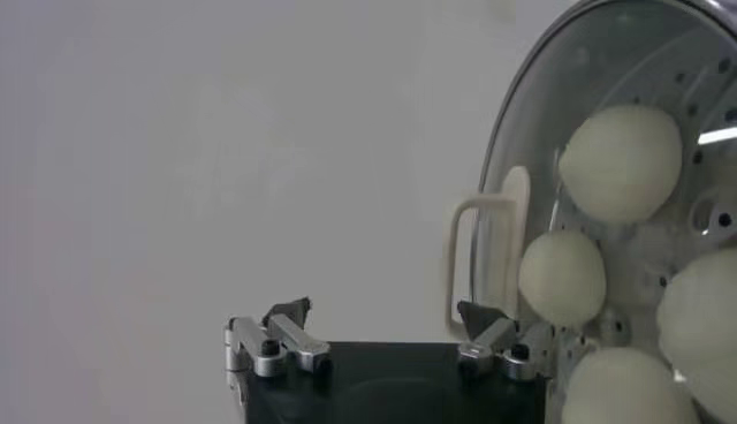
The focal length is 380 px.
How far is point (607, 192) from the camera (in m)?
0.28
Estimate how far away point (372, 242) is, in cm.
51.5
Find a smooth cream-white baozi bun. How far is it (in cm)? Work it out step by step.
Position in the image: (620, 159)
Edge pixels: (559, 164), (681, 164)
Apparent size = 681 − 559 = 122 px
Real size ≈ 9.1 cm
Distance = focal length × real size / apparent size = 380 × 9.1 / 122 = 28.3 cm
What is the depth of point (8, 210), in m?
0.49
